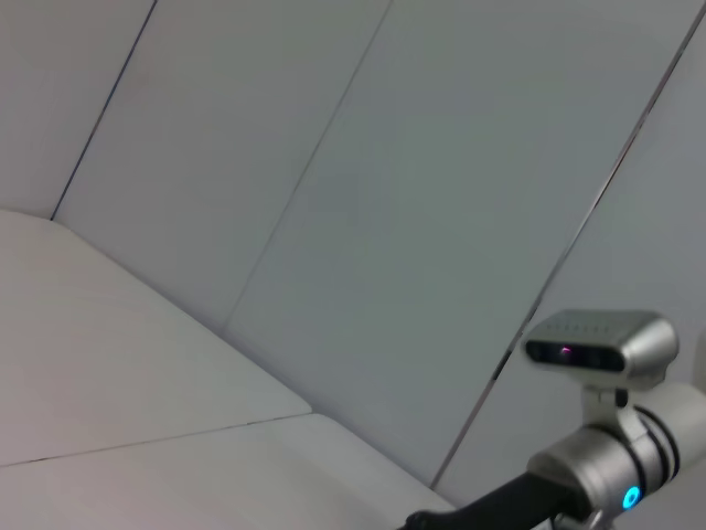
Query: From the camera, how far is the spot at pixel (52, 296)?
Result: 80.7 cm
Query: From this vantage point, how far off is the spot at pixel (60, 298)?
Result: 81.6 cm
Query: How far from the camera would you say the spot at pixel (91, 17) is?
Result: 101.0 cm
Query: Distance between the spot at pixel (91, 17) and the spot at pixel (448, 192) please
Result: 59.6 cm
